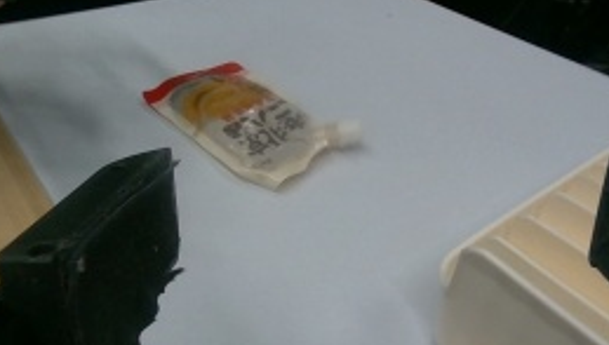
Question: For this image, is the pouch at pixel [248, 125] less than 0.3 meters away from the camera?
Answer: no

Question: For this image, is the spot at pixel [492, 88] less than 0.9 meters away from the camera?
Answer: yes

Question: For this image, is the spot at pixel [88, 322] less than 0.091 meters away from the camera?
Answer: yes

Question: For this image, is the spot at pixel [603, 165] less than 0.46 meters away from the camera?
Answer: yes

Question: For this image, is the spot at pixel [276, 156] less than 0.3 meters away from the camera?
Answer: no

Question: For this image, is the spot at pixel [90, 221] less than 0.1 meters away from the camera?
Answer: yes

